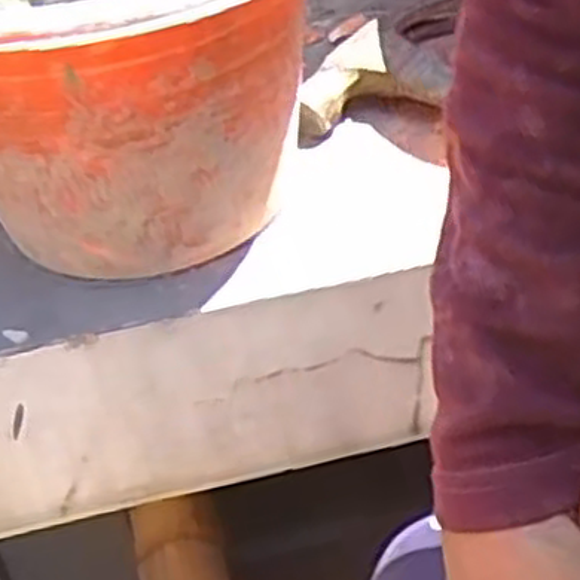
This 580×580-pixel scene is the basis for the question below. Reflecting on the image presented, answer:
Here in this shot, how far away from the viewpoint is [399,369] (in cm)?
53.6

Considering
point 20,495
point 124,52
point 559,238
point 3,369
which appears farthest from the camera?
point 20,495

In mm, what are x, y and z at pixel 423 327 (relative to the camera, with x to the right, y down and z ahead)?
(69, 20, 522)

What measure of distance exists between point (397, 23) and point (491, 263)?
1.010 ft

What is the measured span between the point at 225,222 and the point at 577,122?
213 millimetres

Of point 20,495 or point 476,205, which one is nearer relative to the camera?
point 476,205

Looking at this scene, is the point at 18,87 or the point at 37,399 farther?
the point at 37,399

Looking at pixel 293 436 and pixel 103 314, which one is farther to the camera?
pixel 293 436

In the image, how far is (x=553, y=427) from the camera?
352 millimetres

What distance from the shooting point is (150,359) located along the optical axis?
1.621 ft

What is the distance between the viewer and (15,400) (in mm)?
493

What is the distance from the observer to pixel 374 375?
1.757 ft

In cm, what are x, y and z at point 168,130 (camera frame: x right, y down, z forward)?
(-5.3, -7.0, 43.8)

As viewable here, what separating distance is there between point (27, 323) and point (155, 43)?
160 mm

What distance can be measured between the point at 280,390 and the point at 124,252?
11.1cm

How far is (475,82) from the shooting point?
13.58 inches

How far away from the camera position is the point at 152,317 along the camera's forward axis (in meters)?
0.483

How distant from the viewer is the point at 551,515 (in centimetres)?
34.9

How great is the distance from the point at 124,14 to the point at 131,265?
5.97 inches

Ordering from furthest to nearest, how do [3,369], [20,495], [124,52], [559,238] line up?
[20,495]
[3,369]
[124,52]
[559,238]

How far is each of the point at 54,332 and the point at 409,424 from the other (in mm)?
204

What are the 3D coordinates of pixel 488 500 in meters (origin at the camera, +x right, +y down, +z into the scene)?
(0.068, 0.072, 0.346)

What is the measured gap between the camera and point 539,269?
1.106 ft
